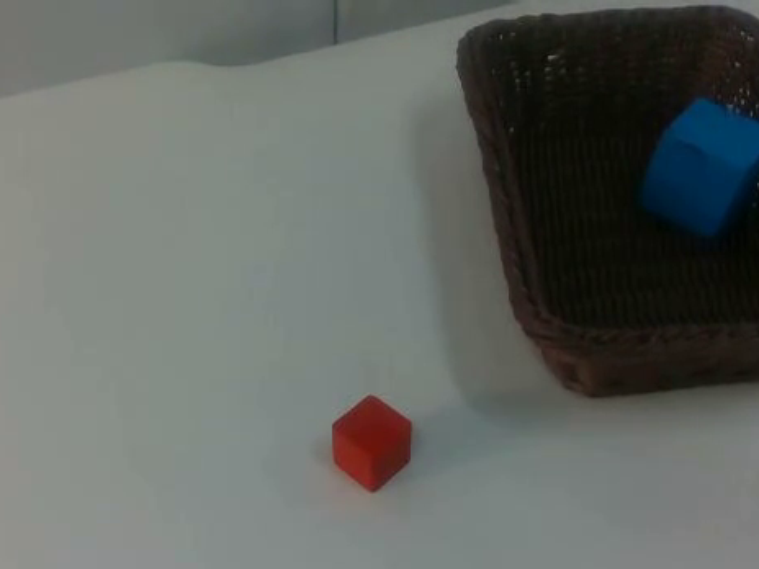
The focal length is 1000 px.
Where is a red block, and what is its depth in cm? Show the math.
Pixel: (373, 432)
Edge pixels: (343, 470), (399, 413)
Apparent span = sqrt((399 - 343)^2 + (470 - 413)^2) = 80 px
Actual span ≈ 3.9 cm
Depth = focal length * actual span / apparent span = 1000 * 3.9 / 80 = 48.8 cm
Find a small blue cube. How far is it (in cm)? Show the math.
Pixel: (710, 159)
Edge pixels: (660, 144), (751, 189)
Apparent span = sqrt((751 - 660)^2 + (189 - 144)^2) = 102 px
Actual span ≈ 5.4 cm
Depth = focal length * actual span / apparent span = 1000 * 5.4 / 102 = 52.9 cm
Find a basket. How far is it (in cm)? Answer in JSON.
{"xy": [630, 303], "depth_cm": 55.2}
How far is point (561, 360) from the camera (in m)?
0.468
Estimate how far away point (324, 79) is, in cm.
72.6
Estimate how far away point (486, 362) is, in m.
0.542
